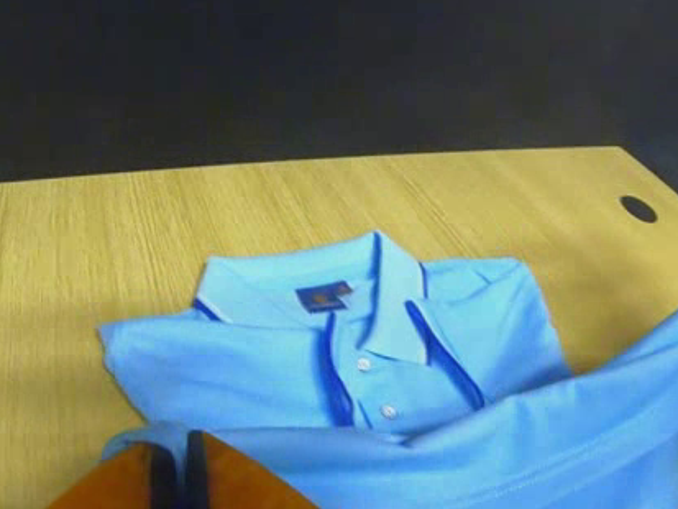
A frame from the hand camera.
Under 70 centimeters from the camera, the spot at pixel (x=524, y=61)? (Y/N) Y
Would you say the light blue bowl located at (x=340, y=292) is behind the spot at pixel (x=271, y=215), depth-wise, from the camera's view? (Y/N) The camera can't see the light blue bowl from here.
Kindly provide the distance between the spot at pixel (x=209, y=160) and the spot at pixel (x=378, y=99). (in cm) 16.9 centimeters
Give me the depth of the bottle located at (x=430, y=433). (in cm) I can't see the bottle here.
